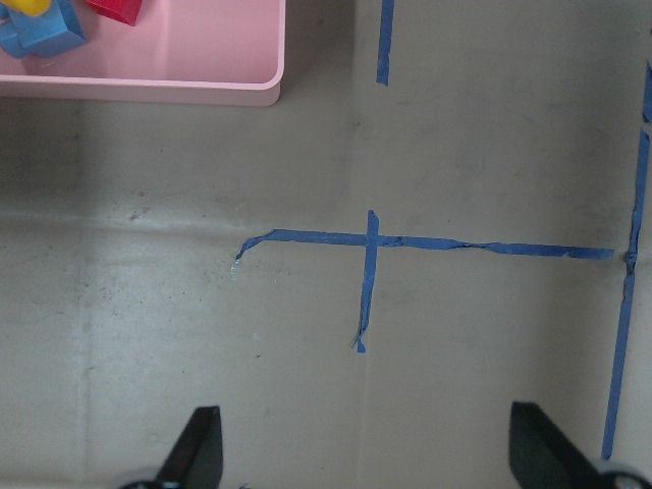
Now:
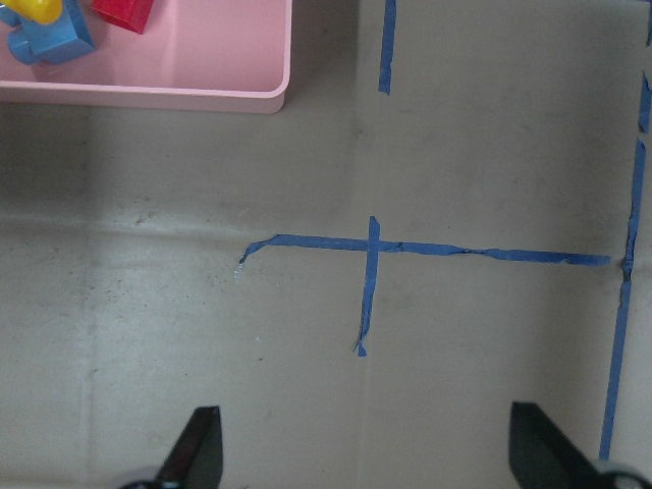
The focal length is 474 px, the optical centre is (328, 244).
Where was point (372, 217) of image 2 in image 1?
[371, 211]
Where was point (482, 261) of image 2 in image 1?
[483, 255]
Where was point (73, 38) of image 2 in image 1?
[63, 30]
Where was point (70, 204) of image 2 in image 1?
[63, 200]
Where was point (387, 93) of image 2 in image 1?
[385, 84]
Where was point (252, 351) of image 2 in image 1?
[249, 348]
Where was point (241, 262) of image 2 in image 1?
[238, 258]
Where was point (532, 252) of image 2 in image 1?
[533, 245]
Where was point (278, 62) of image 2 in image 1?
[273, 53]
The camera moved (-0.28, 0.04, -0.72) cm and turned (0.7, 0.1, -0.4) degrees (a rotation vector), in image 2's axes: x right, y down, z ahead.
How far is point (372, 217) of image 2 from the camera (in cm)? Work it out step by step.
Match in image 1: (371, 211)
Lens distortion: small
Corrected for the turn = (371, 211) rotated by (-0.7, -0.1, 0.4) degrees = (370, 217)
Shift in x = 370 - 372 = -2 px, too small to triangulate
Depth ≈ 42.3 cm
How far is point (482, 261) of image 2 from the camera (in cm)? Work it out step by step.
Match in image 1: (483, 255)
Lens distortion: small
Corrected for the turn = (483, 255) rotated by (-0.7, -0.1, 0.4) degrees = (482, 262)
Shift in y = 262 - 261 = 1 px, too small to triangulate
Depth ≈ 43.0 cm
